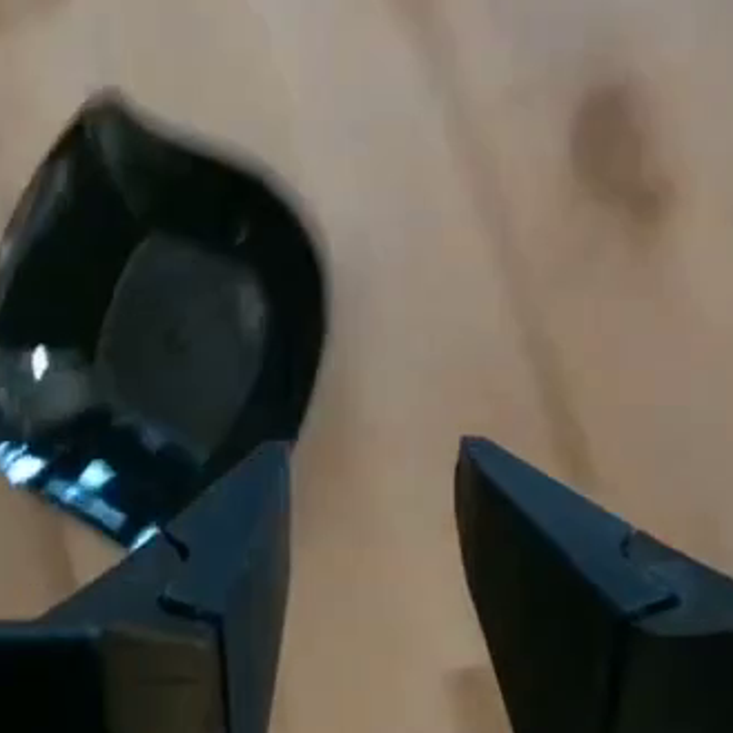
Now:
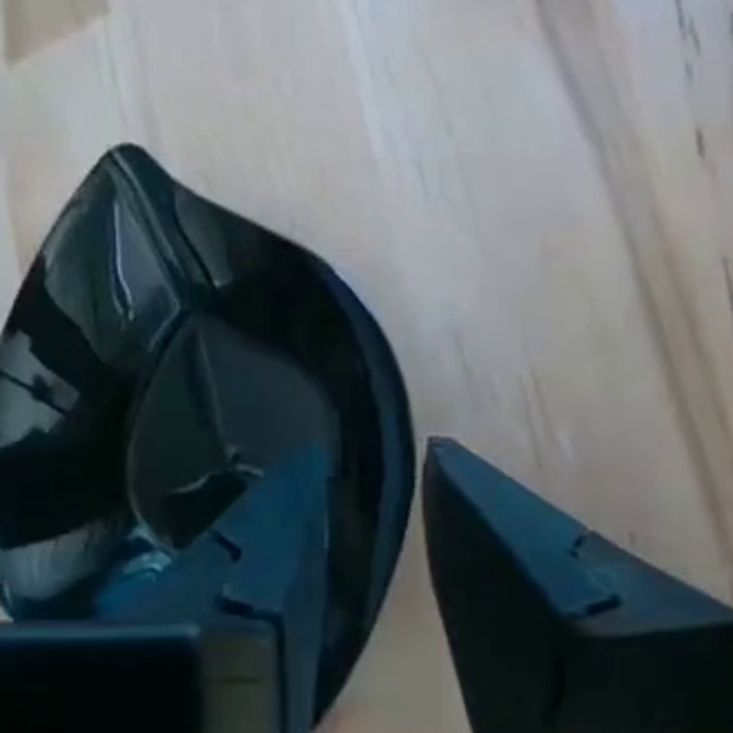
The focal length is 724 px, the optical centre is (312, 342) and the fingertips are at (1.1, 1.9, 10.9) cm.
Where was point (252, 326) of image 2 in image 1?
[202, 238]
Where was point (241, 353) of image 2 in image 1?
[191, 259]
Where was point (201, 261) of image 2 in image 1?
[160, 190]
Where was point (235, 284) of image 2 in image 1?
[186, 206]
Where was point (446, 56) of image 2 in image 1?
[335, 33]
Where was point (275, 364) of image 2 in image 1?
[219, 265]
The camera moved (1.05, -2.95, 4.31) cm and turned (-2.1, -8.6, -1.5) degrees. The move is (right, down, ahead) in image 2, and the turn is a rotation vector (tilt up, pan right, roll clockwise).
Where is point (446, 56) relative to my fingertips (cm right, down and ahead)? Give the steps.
Same point in image 1: (335, 33)
Lens distortion: small
Without the rotation = (335, 33) rotated by (2.1, 8.6, 1.5) degrees = (455, -2)
Parallax in y = -2 − 56 = -58 px
Pixels from centre = -2 − 342 = -344 px
Depth = (focal length × move down − pixels from centre × move ahead) ÷ parallax = (724 × (-2.95) − (-344) × 4.31) ÷ (-58) = (-2135.8 − (-1482.64)) ÷ (-58) = -653.16 ÷ (-58) = 11.3 cm
Right of the camera = (x − centre x) × depth ÷ focal length = (446 − 312) × 11.3 ÷ 724 = 2.1 cm
Down from the camera = (y − centre y) × depth ÷ focal length = (56 − 342) × 11.3 ÷ 724 = -4.5 cm
Offset = (right, down, depth) − fingertips = (2.1, -4.5, 11.3) − (1.1, 1.9, 10.9) = (1.0, -6.4, 0.4) cm
Is that point where the fingertips would close? no
